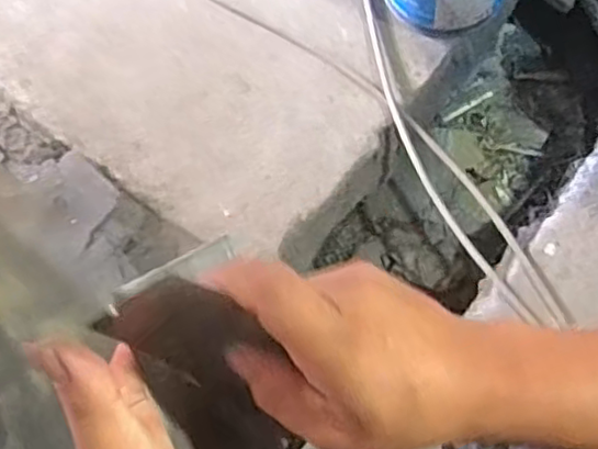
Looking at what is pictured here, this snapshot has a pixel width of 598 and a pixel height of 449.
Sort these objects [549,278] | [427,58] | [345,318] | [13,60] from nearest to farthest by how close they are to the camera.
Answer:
[345,318]
[549,278]
[427,58]
[13,60]

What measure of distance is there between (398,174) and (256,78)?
0.394 m

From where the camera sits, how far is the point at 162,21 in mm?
1567

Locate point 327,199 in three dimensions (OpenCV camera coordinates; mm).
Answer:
(63, -53, 1470)

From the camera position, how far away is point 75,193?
1523 mm

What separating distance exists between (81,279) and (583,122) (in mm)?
1188

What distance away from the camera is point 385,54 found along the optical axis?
1.477 m

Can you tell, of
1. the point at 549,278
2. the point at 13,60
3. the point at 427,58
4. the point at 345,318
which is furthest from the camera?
the point at 13,60

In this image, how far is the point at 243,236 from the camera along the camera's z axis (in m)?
1.434

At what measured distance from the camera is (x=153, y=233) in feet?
4.918

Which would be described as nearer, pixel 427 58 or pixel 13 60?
pixel 427 58

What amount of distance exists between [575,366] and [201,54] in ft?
4.375

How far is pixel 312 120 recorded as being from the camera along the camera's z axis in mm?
1467

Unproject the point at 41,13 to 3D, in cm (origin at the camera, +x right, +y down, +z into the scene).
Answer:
(-53.9, -45.5, 164.1)

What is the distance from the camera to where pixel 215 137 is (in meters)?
1.503

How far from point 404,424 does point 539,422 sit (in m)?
0.063

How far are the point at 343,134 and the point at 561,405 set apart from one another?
1193 mm

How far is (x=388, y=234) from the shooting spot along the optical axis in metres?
1.657

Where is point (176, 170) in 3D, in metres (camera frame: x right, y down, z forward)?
(-0.236, -0.109, 1.482)

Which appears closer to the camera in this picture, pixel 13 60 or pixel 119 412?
pixel 119 412

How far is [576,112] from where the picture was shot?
167.7 centimetres

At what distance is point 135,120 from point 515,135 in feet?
2.789
